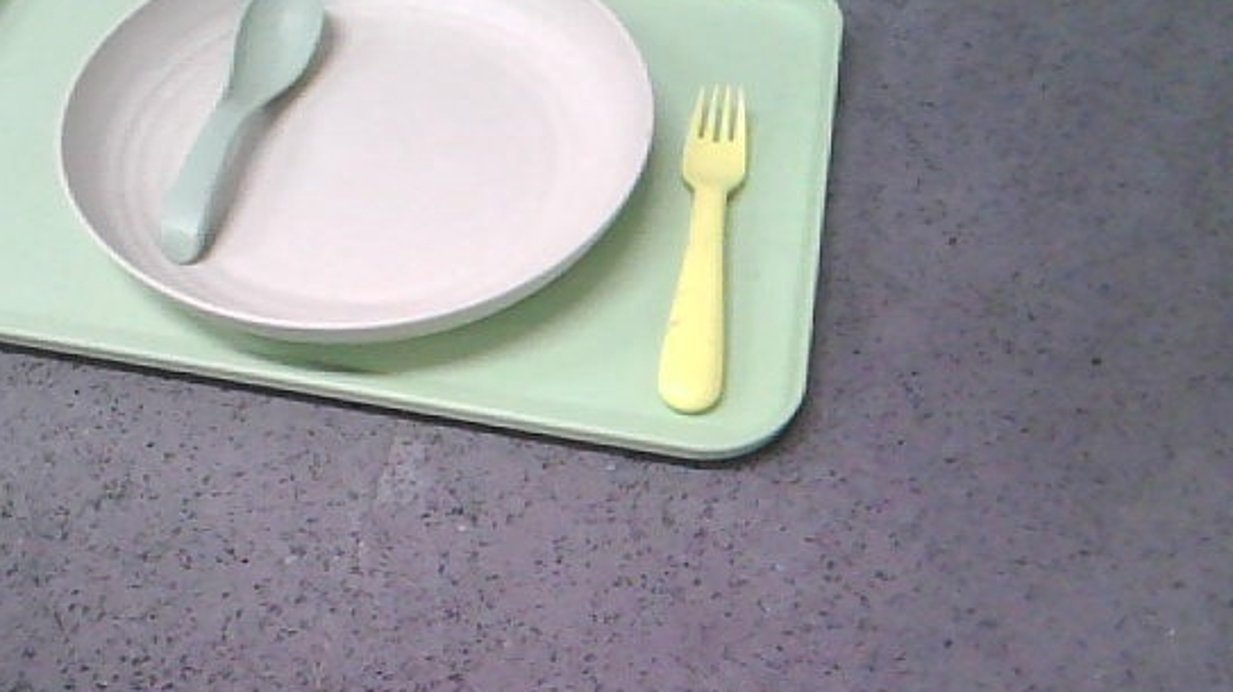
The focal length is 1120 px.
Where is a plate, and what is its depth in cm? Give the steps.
Position in the image: (464, 139)
Endpoints: (62, 166), (641, 166)
Size in the image = 641 - 62 = 579 px
Real size: about 21.3 cm
Distance = focal length * real size / size in the image = 1120 * 21.3 / 579 = 41.2 cm
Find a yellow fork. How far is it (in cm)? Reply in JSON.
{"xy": [716, 150], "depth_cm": 44.7}
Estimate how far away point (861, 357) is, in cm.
39.9
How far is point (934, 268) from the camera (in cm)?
42.0
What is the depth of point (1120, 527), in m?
0.360
